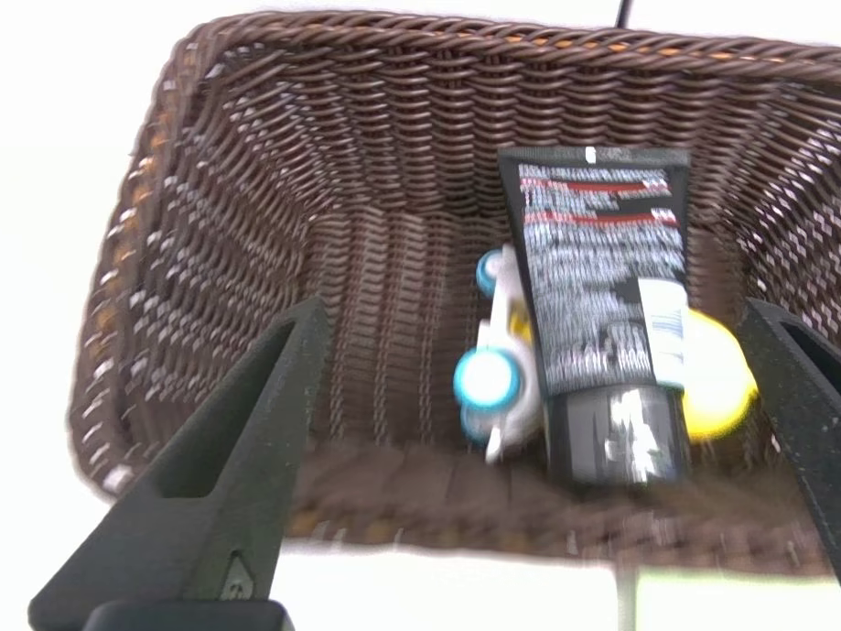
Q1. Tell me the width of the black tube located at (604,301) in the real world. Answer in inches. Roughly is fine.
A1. 2 in

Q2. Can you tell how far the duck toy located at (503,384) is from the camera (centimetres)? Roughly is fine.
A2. 22 cm

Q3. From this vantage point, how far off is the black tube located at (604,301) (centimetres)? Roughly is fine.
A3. 20 cm

